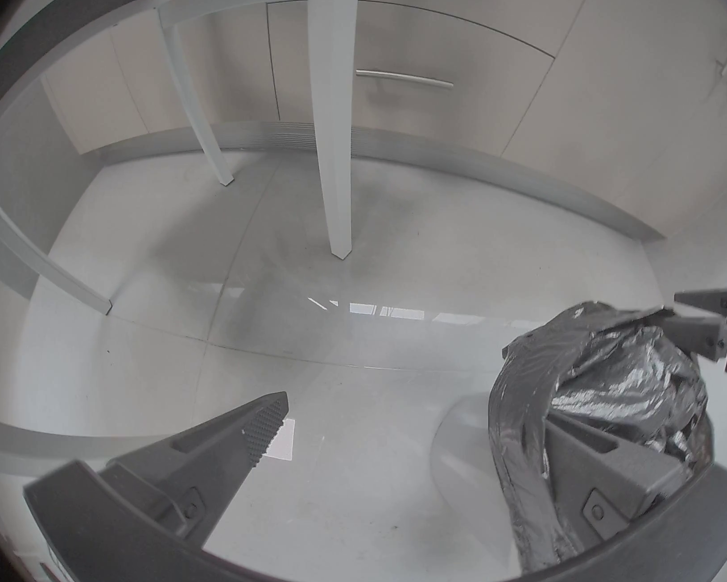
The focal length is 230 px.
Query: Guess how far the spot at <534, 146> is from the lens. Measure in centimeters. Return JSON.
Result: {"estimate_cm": 33.4}
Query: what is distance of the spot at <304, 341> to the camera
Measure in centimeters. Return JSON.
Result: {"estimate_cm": 33.1}
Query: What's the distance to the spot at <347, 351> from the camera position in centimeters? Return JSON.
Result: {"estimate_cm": 32.9}
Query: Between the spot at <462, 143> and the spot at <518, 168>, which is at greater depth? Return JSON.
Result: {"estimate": "spot at <518, 168>"}
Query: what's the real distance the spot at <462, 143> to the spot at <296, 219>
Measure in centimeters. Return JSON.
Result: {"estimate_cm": 35.7}
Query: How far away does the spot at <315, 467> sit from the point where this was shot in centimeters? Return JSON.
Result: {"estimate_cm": 26.3}
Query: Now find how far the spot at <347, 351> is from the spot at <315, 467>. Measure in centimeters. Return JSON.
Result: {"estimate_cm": 16.6}
